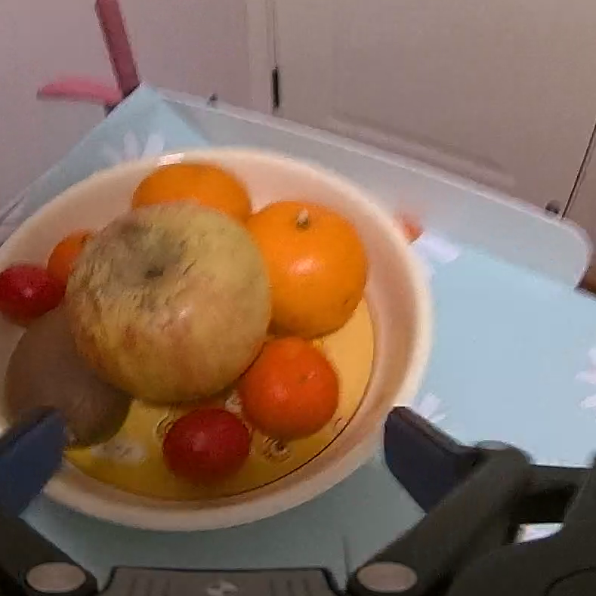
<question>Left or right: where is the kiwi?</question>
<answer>Left</answer>
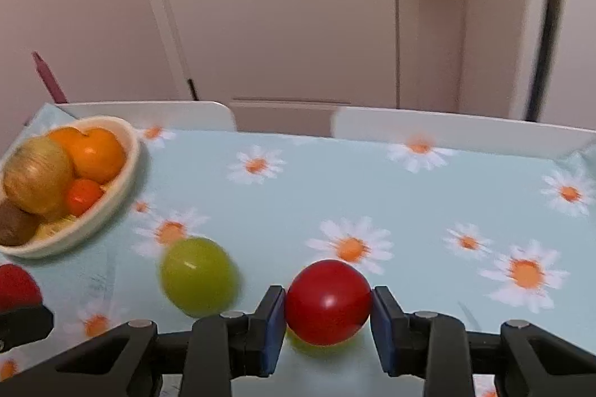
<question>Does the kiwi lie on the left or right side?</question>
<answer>Left</answer>
